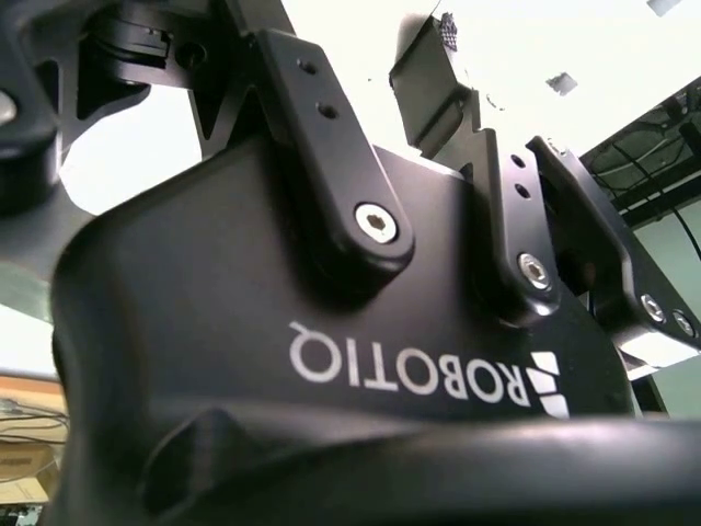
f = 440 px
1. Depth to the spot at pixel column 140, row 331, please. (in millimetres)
Roughly 57 millimetres.
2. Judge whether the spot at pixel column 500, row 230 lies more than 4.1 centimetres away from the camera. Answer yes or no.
Yes.
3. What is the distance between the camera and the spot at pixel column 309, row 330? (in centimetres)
Roughly 6.7 centimetres.
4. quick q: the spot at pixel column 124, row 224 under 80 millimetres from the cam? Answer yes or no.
Yes.
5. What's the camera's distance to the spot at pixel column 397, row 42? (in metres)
Roughly 0.158 metres.
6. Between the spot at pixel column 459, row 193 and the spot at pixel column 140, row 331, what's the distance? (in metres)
Roughly 0.076 metres.
